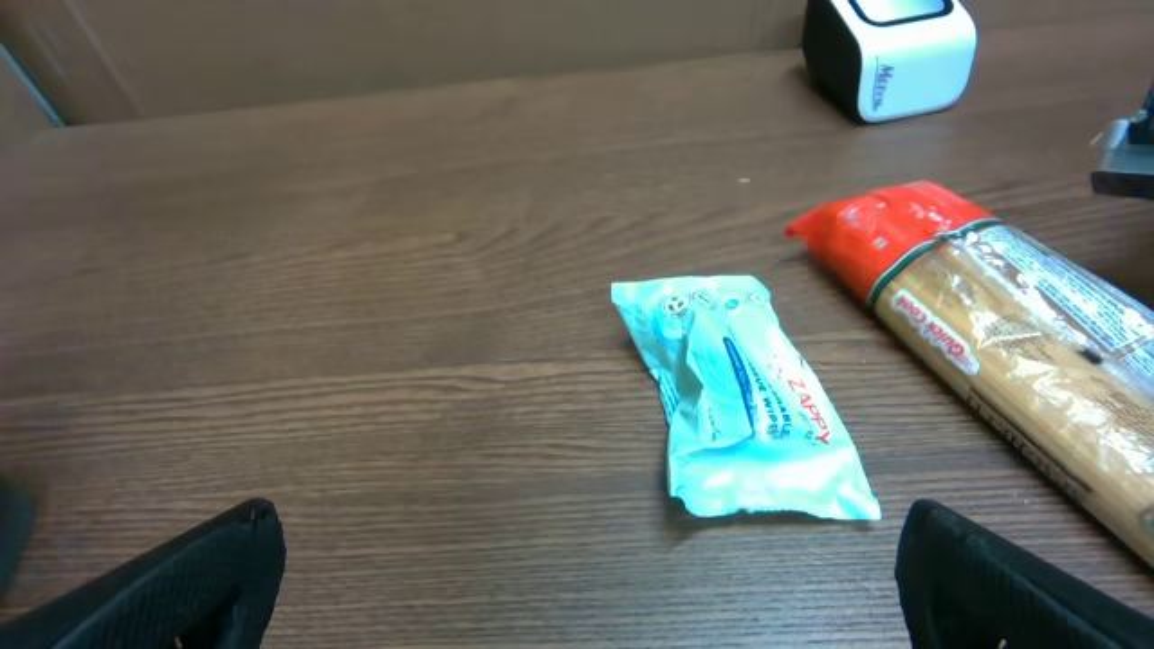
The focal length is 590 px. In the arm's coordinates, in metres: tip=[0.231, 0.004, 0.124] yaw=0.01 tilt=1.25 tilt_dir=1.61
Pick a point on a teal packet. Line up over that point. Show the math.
Teal packet: pixel (763, 453)
Where the gripper would land: below the image
Gap right in the image ≈ 0.066 m
Gap up in the image ≈ 0.087 m
Image right, in the arm's axes = (cos(yaw), sin(yaw)) = (cos(0.01), sin(0.01)) = (1.000, 0.010)
Image up, in the arm's axes = (-sin(yaw), cos(yaw)) = (-0.010, 1.000)
Move = gap right * image right + gap up * image up = 0.066 * (1.000, 0.010) + 0.087 * (-0.010, 1.000) = (0.065, 0.088) m
Goal = tip + move = (0.231, 0.004) + (0.065, 0.088) = (0.296, 0.092) m
Distance to move = sqrt(0.065^2 + 0.088^2) = 0.109 m
Already lined up (within 0.02 m)? 0.109 >= 0.02, so no
